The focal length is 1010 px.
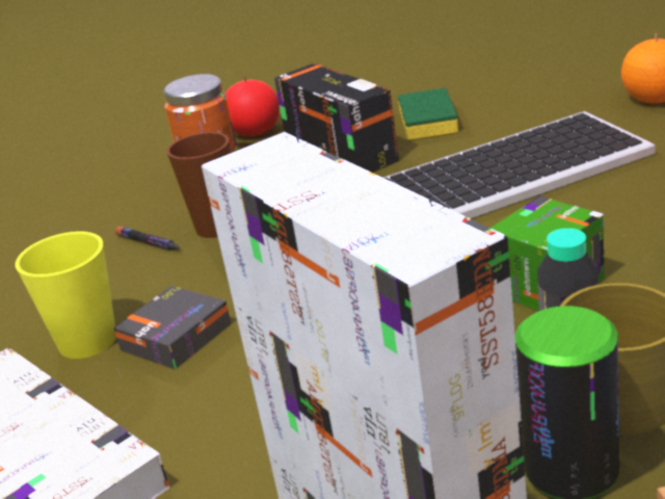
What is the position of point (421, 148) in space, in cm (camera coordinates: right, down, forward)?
(10.9, -12.5, 124.0)

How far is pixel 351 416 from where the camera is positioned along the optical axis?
0.51m

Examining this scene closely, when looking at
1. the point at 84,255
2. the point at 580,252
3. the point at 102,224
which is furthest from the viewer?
the point at 102,224

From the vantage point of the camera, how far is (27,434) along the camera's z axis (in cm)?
79.4

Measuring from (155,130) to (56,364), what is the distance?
56.0 cm

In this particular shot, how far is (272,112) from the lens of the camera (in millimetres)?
1324

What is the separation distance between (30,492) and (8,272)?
0.43m

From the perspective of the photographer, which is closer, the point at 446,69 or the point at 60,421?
the point at 60,421

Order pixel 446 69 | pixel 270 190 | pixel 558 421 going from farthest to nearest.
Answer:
pixel 446 69, pixel 558 421, pixel 270 190

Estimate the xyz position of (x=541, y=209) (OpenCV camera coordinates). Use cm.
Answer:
(19.1, -3.6, 91.8)

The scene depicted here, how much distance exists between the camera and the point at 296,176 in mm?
512

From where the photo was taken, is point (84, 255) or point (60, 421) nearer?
point (60, 421)

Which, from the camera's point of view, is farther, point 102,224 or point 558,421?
point 102,224

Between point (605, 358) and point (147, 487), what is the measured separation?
349 millimetres

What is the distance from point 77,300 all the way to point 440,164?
45.3 cm

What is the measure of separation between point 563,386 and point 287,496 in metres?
0.19

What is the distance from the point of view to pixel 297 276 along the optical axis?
1.618ft

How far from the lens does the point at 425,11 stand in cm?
172.6

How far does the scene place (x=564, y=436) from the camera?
0.66 m

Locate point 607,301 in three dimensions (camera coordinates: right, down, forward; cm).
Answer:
(21.5, 4.1, 78.8)

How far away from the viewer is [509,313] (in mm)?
446

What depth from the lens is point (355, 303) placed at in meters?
0.45

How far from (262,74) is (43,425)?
2.890 ft
